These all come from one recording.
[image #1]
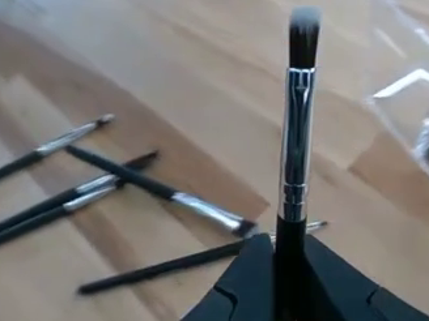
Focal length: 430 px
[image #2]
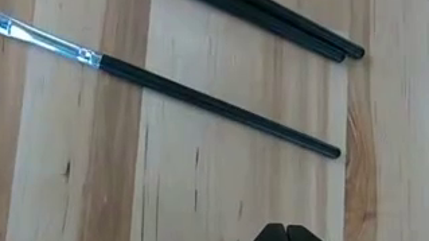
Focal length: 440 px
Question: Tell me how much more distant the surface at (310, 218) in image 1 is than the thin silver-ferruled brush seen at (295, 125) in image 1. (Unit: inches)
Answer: 5.8 inches.

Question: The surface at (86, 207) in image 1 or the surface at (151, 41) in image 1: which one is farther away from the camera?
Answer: The surface at (151, 41) in image 1.

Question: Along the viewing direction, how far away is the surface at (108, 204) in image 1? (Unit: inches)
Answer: 10.3 inches.

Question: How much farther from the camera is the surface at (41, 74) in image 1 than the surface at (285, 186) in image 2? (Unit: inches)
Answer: 6.4 inches.

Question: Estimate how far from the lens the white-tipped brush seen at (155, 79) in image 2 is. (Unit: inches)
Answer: 7.0 inches.

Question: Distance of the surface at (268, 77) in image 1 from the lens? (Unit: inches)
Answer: 11.6 inches.

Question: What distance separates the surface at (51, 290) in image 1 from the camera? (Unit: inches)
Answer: 9.4 inches.

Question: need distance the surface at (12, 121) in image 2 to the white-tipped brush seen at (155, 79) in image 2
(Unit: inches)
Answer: 2.2 inches.

